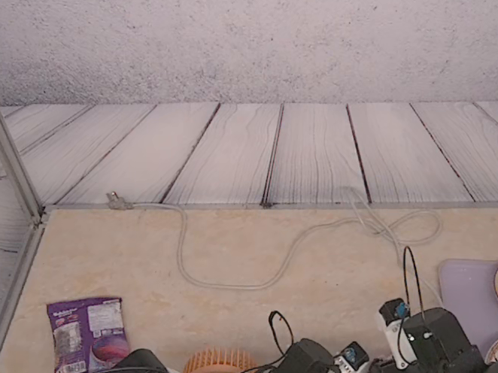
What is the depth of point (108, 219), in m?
1.227
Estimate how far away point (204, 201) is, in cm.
126.7
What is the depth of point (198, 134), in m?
1.133
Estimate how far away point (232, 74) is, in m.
1.032
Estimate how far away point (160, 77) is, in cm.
103.7
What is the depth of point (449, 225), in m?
1.209
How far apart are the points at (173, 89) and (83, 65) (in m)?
0.162
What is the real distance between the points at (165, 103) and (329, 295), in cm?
48.1
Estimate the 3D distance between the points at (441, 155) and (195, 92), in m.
0.514
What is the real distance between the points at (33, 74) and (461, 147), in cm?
83.5
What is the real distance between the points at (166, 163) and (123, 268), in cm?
23.6
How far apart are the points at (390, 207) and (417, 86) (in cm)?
29.7
